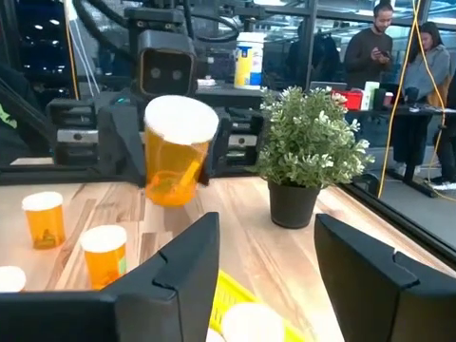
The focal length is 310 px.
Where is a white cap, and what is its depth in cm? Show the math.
Pixel: (180, 118)
Edges: (145, 113), (216, 127)
Apparent span = √((216 - 145)² + (127 - 113)²) = 72 px
Actual span ≈ 4.3 cm
Distance = focal length × actual span / apparent span = 310 × 4.3 / 72 = 18.5 cm
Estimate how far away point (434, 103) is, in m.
2.693
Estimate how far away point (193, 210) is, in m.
0.542
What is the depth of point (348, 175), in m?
0.413
